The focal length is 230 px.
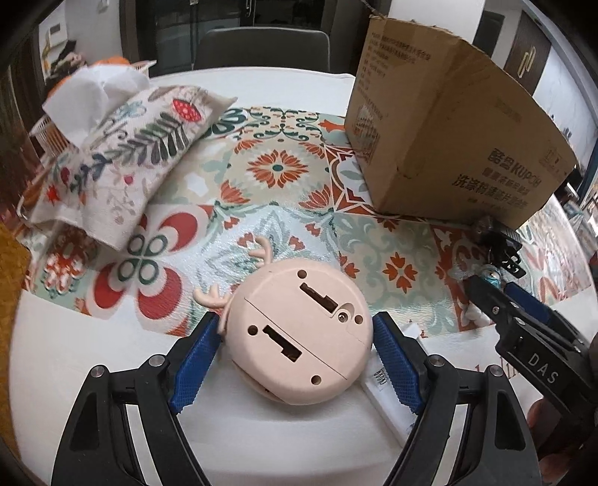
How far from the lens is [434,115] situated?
96 millimetres

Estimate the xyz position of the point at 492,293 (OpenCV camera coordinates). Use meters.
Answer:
(0.125, 0.025, 0.105)

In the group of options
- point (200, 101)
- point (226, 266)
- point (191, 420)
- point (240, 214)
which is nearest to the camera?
point (191, 420)

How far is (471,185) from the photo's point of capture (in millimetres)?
140

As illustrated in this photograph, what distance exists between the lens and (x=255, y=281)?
0.098 m

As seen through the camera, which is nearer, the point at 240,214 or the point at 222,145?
the point at 240,214

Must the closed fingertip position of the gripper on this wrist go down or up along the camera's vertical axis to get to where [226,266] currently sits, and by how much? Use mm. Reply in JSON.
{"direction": "up", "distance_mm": 27}

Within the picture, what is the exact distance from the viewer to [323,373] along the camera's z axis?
0.084 metres

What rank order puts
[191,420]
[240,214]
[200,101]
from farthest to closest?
[200,101]
[240,214]
[191,420]

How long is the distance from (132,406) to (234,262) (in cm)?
11.4

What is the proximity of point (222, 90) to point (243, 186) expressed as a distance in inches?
10.64

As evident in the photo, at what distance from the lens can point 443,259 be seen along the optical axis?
0.163m

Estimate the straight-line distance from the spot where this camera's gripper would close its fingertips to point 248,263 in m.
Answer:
0.043

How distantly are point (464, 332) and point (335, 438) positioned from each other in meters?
0.119

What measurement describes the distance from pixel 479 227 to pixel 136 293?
0.293 metres

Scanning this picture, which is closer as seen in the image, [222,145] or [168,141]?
[168,141]

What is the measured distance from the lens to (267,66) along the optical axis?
0.449 meters

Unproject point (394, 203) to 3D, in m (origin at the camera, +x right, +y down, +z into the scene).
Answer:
(0.077, -0.039, 0.165)

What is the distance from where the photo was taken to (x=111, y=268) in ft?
0.414

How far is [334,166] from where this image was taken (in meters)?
0.204

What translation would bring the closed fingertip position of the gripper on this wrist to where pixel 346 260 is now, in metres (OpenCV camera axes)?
(0.034, -0.030, 0.022)

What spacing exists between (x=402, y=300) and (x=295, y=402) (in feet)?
0.318

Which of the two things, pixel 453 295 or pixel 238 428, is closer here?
pixel 238 428

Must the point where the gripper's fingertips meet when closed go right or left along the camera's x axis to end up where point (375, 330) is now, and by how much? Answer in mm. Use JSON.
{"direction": "right", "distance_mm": 39}

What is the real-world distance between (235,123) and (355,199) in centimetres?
17.2

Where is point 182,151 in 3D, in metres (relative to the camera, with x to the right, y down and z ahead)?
(-0.098, -0.088, 0.166)

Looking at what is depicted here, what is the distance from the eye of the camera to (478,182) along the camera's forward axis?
13.5 cm
